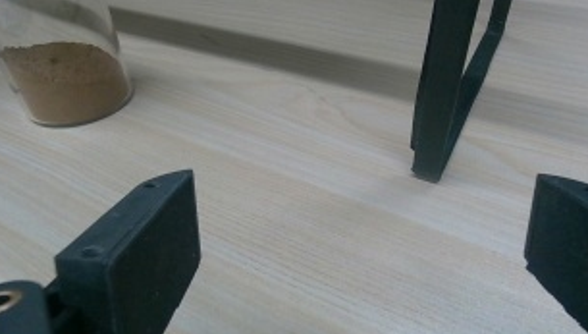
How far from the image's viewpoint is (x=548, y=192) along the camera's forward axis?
0.09 m

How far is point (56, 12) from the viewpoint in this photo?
271 mm

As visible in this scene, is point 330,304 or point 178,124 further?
point 178,124

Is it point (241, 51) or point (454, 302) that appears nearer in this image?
point (454, 302)

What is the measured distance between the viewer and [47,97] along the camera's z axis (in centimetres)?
29.4

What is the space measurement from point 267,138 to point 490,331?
17.7cm

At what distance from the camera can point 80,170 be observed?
0.27 metres

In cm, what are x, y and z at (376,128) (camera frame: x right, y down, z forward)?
(5.8, -2.7, 29.1)

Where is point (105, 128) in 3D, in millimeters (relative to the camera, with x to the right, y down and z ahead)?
(-132, -27, 305)

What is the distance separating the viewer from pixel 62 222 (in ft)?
0.77

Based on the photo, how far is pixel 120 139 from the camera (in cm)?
29.2

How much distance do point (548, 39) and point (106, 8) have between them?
399 millimetres

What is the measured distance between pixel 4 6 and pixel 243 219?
0.638 ft

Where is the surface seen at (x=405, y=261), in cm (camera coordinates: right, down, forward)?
(5.5, 4.6, 20.1)

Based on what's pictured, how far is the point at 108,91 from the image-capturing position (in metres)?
0.31

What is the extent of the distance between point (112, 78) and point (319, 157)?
0.17m

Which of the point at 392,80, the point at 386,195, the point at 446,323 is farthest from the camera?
the point at 392,80

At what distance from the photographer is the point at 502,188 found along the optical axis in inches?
9.36

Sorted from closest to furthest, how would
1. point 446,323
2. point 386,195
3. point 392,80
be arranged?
point 446,323 → point 386,195 → point 392,80

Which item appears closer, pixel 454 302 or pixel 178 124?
pixel 454 302

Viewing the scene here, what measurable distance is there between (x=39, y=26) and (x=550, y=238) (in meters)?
0.30

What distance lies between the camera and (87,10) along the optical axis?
0.931 feet

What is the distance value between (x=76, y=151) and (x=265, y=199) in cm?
13.7
